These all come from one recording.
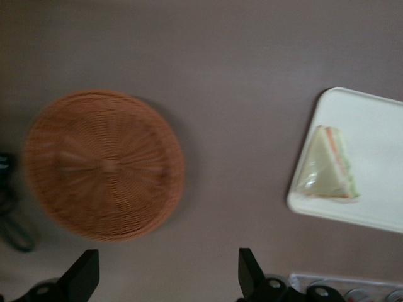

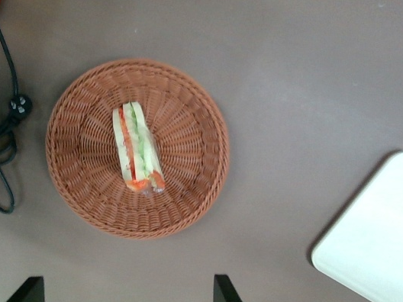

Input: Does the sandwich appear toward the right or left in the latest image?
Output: left
